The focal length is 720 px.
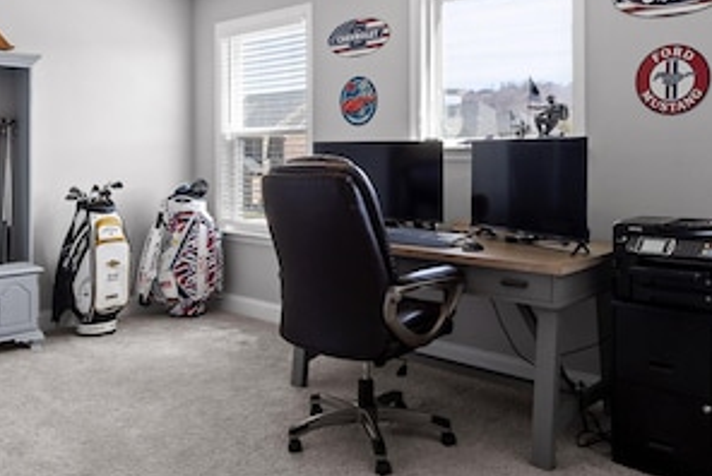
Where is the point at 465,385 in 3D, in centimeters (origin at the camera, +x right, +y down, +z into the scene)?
(56, 75, 387)

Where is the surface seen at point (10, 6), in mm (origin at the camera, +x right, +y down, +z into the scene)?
(-2306, -1548, 4528)

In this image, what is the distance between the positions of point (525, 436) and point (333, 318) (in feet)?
3.42

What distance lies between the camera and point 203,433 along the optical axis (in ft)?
10.4

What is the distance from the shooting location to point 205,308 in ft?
17.8

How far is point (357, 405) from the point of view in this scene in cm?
325

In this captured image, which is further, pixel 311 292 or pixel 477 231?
pixel 477 231

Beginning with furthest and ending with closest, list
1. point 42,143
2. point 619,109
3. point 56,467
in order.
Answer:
point 42,143, point 619,109, point 56,467

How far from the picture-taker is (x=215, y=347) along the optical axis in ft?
14.8

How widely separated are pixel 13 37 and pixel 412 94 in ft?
8.84

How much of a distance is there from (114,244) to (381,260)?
2.73 metres

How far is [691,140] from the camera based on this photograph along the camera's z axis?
3.22 meters

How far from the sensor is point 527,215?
134 inches

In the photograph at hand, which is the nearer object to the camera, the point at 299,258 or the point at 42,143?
the point at 299,258

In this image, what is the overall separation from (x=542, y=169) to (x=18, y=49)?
138 inches

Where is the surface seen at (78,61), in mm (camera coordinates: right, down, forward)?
(-1987, -1265, 4913)

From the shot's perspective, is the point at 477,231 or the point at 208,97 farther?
the point at 208,97

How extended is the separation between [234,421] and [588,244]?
175 centimetres

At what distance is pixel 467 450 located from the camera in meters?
3.06

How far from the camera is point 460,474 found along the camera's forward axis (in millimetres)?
2842

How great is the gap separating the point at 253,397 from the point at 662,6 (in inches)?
105

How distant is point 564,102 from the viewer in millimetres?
3653

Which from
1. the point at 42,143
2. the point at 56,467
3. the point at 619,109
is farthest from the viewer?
the point at 42,143
